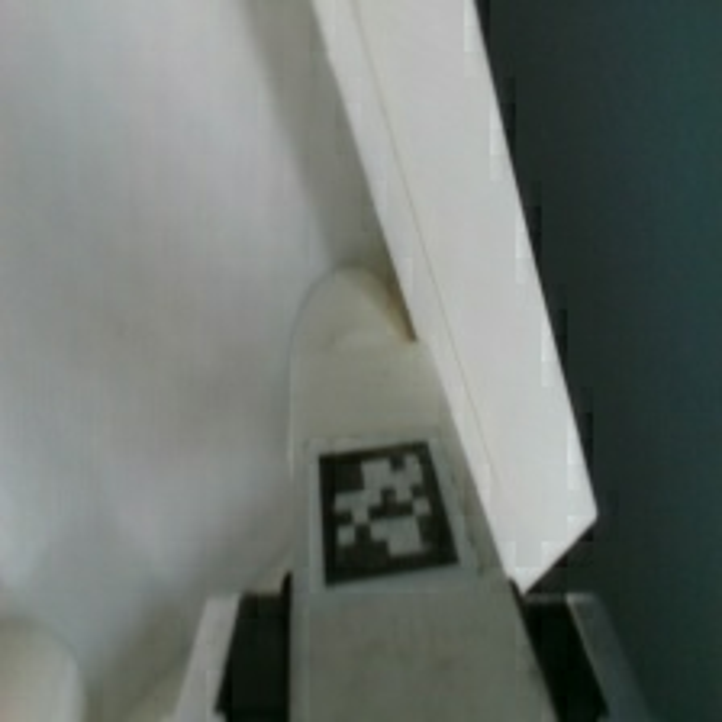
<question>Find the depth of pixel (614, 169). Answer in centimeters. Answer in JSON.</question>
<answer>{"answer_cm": 14.1}</answer>
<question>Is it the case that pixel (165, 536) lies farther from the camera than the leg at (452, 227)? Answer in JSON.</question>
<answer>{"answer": true}</answer>
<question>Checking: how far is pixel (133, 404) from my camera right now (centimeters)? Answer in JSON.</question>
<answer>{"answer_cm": 13.9}</answer>
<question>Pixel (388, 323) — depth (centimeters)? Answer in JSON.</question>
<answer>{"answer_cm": 12.2}</answer>
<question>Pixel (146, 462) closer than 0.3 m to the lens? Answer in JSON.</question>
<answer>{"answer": true}</answer>
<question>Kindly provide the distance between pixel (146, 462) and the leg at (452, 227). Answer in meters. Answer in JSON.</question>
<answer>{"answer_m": 0.092}</answer>
